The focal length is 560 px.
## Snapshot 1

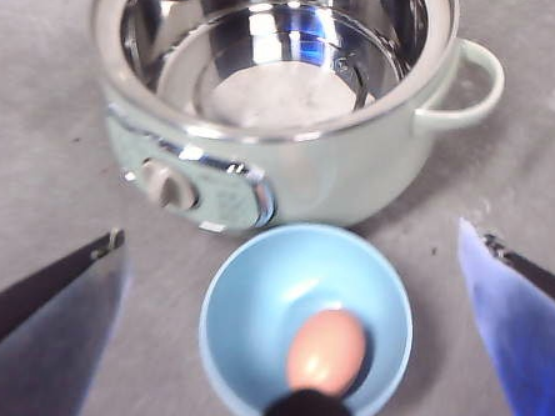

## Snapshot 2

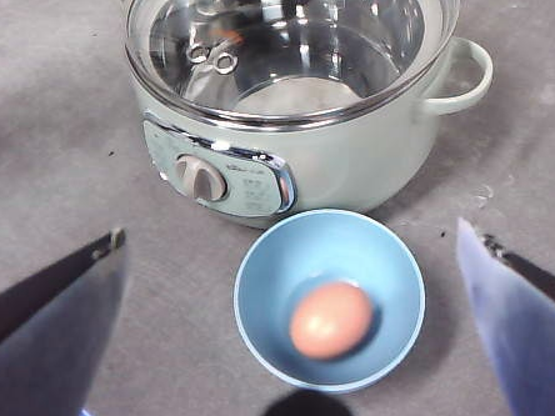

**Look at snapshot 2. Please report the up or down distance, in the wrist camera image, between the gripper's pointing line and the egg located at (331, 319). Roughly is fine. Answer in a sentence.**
Looking through the wrist camera, the vertical separation between the gripper's forward line and the egg located at (331, 319) is 165mm down.

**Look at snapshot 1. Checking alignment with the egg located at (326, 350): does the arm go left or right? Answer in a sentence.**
Horizontally, the egg located at (326, 350) is offset from the gripper to the right.

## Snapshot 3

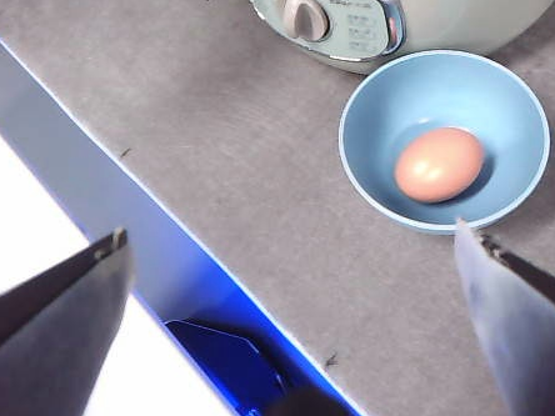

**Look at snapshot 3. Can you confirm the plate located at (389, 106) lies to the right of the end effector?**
yes

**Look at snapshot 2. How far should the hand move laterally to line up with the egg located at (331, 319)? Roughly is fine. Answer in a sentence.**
The off-center distance of the egg located at (331, 319) from the gripper centerline is 21mm to the right.

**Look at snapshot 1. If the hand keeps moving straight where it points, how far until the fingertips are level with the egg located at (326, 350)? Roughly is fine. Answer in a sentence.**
The forward offset of the egg located at (326, 350) from the gripper's fingertips along the tool axis is 143mm.

